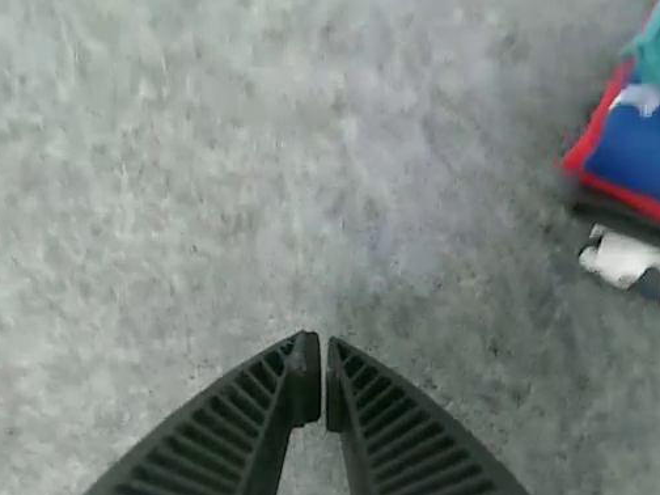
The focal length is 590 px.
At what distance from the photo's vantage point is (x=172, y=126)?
168mm

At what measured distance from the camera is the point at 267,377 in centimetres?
11.6

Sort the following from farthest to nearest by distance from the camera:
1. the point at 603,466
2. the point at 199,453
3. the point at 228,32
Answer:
the point at 228,32
the point at 603,466
the point at 199,453

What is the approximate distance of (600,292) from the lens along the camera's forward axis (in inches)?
5.93

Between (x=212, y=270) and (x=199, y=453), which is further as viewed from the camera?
(x=212, y=270)

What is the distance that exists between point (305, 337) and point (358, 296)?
29 millimetres

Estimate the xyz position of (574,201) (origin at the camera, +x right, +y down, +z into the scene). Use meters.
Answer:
(0.060, -0.012, 0.146)

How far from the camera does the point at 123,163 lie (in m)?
0.17

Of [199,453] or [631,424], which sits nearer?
[199,453]

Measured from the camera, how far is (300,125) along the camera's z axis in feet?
0.55

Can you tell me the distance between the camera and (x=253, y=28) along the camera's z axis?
0.17 metres

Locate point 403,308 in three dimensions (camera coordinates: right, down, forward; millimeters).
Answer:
(19, 16, 152)

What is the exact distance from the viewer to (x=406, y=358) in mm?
150

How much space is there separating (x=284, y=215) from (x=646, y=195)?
0.09 metres

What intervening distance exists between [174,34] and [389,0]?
64mm

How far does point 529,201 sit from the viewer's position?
157 mm

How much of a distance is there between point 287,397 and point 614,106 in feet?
0.29

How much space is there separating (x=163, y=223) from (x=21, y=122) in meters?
0.05

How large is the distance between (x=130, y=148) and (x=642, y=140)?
0.420 feet

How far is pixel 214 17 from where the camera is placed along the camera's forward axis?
177 millimetres

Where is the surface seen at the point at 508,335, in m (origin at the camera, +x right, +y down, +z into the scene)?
(0.045, 0.022, 0.150)

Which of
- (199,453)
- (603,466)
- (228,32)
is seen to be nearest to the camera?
(199,453)
